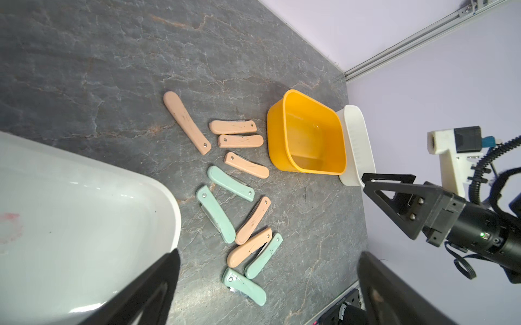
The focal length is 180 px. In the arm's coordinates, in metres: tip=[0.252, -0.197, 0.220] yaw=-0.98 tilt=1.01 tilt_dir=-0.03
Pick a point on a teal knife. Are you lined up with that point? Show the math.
Teal knife: pixel (210, 207)
Spot straight below the gripper: (170, 239)
Error right in the picture ≈ 0.065 m
Error up in the picture ≈ 0.036 m
Picture right, in the arm's axes = (cos(yaw), sin(yaw)) = (cos(-0.98), sin(-0.98)) = (0.557, -0.830)
Picture up, in the arm's axes = (-sin(yaw), cos(yaw)) = (0.830, 0.557)
Move = error right × picture right + error up × picture up = 0.065 × (0.557, -0.830) + 0.036 × (0.830, 0.557) = (0.066, -0.034) m
Target = tip + move = (0.252, -0.197) + (0.066, -0.034) = (0.318, -0.231) m
Distance to move = √(0.066² + (-0.034)²) = 0.074 m
Lined up (within 0.02 m)? 0.074 ≥ 0.02, so no
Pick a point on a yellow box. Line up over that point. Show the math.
Yellow box: pixel (306, 147)
Spot straight below the gripper: (170, 239)
Error right in the picture ≈ 0.329 m
Error up in the picture ≈ 0.193 m
Picture right, in the arm's axes = (cos(yaw), sin(yaw)) = (cos(-0.98), sin(-0.98)) = (0.557, -0.830)
Picture up, in the arm's axes = (-sin(yaw), cos(yaw)) = (0.830, 0.557)
Move = error right × picture right + error up × picture up = 0.329 × (0.557, -0.830) + 0.193 × (0.830, 0.557) = (0.343, -0.166) m
Target = tip + move = (0.252, -0.197) + (0.343, -0.166) = (0.595, -0.363) m
Distance to move = √(0.343² + (-0.166)²) = 0.381 m
Lined up to begin with (within 0.02 m)? 0.381 ≥ 0.02, so no
